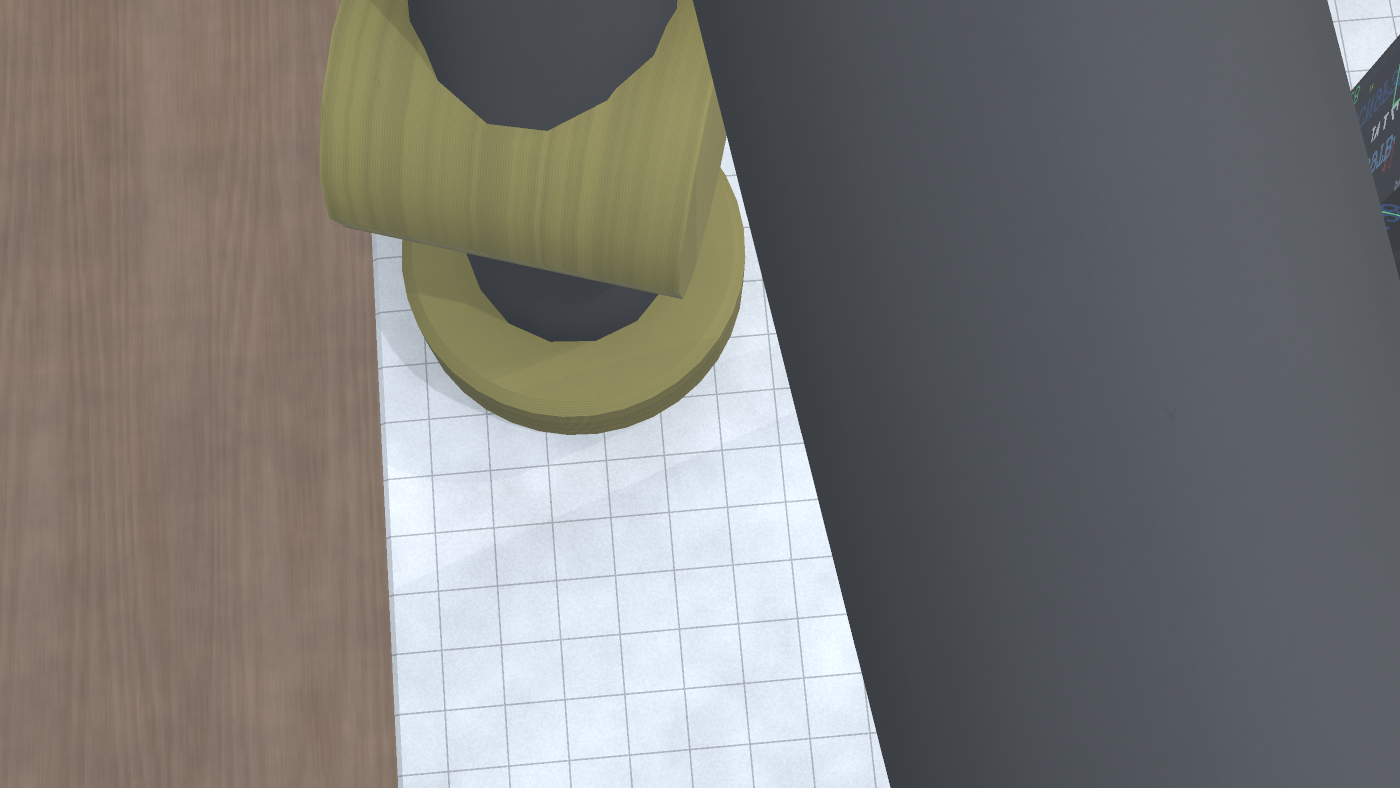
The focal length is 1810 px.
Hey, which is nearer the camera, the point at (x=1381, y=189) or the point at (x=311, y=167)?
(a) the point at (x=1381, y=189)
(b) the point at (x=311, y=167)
a
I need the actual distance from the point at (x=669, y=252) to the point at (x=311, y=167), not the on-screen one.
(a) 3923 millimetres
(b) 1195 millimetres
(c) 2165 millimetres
b
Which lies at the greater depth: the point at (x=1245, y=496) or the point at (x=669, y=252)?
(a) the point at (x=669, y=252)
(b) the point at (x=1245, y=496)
a
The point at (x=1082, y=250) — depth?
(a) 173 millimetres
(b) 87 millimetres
a
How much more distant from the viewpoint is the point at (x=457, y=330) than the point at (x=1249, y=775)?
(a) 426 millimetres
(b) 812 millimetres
a
